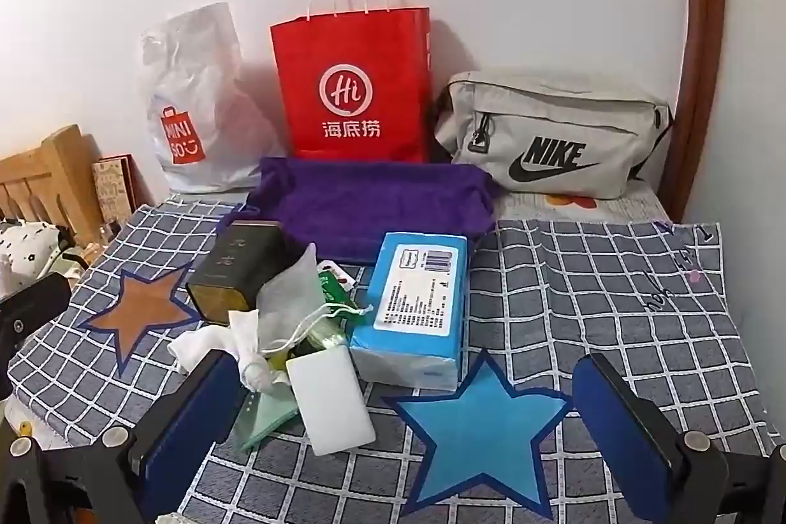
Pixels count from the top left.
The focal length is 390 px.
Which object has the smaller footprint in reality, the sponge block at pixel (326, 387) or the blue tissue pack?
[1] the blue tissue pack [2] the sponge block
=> 2
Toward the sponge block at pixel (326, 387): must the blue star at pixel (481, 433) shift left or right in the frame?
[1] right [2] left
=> 2
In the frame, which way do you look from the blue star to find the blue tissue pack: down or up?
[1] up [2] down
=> 1
